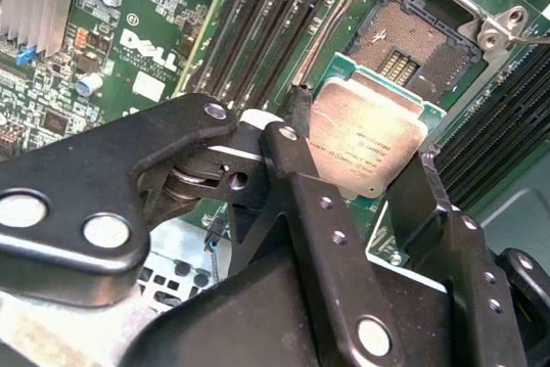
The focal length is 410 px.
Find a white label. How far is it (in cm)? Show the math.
Position in the image: (147, 87)
Edge pixels: (135, 81), (161, 92)
Size in the image = √((161 - 135)² + (92 - 81)²) = 28 px
Actual size ≈ 1.3 cm
Distance = focal length × actual size / size in the image = 410 × 1.3 / 28 = 19.0 cm
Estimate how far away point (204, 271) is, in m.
0.290
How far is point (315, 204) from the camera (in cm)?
8.1
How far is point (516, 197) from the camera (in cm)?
21.2
